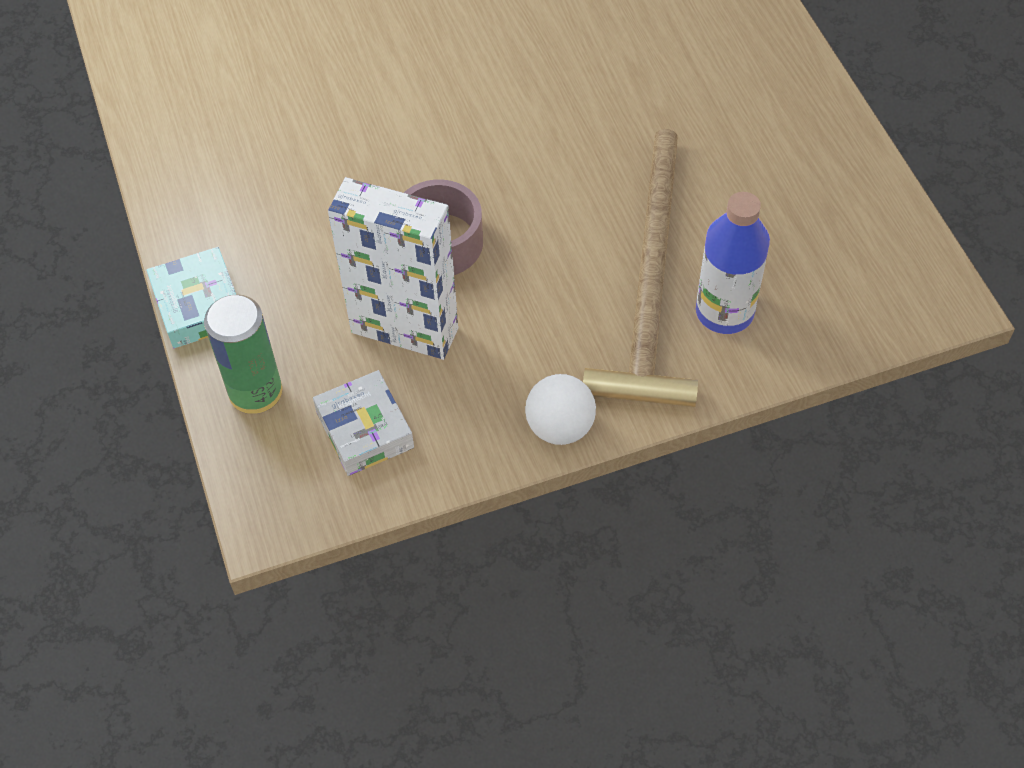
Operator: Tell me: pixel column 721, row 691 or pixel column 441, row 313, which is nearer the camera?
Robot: pixel column 441, row 313
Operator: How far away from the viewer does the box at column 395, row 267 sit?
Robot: approximately 1.38m
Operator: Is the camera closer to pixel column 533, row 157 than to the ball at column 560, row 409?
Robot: no
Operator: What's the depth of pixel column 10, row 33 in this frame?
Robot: approximately 2.86m
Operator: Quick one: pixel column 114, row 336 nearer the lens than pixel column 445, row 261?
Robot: no
